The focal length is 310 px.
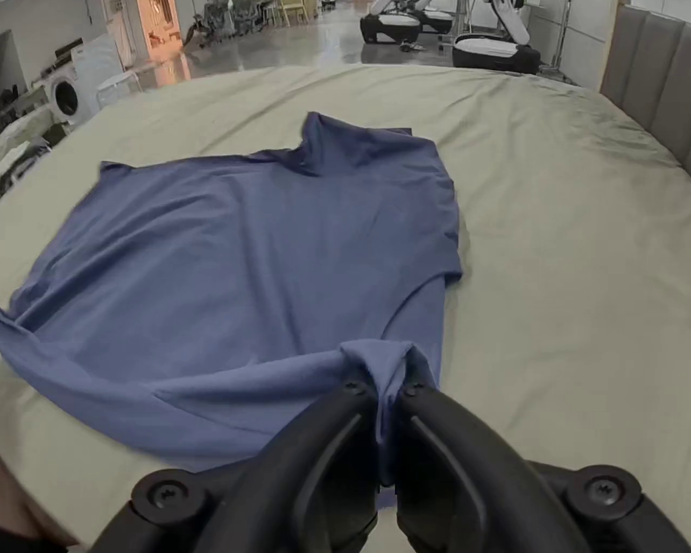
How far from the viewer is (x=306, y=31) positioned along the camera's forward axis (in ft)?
14.13

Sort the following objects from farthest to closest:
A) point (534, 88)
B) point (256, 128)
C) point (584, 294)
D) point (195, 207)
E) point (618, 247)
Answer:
point (534, 88) > point (256, 128) > point (195, 207) > point (618, 247) > point (584, 294)

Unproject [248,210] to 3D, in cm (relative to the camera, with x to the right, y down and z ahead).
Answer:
(-12.0, -7.8, 36.1)

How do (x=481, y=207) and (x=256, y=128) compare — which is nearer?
(x=481, y=207)

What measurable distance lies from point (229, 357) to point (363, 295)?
12.8 centimetres

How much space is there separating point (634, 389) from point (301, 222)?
0.38m

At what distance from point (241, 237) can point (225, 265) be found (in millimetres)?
41

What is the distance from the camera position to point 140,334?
0.26 m

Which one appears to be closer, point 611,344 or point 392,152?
point 611,344

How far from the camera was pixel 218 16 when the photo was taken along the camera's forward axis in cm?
413.7

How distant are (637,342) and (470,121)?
46.4 cm

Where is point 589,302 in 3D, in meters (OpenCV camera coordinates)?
(0.241, 0.033, 0.241)

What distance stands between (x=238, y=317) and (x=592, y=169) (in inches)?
22.04

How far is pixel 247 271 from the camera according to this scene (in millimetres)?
302

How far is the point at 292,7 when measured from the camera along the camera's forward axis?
497.4 cm

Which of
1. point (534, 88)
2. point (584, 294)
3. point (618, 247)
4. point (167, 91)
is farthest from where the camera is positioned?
point (167, 91)

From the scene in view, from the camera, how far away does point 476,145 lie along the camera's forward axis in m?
0.43

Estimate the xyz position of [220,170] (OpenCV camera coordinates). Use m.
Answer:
(-0.195, -0.156, 0.428)

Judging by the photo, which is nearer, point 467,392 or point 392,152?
point 467,392

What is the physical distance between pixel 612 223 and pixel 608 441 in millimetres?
290

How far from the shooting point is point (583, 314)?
0.23 meters

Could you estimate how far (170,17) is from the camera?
16.255ft

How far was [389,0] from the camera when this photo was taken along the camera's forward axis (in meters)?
2.57
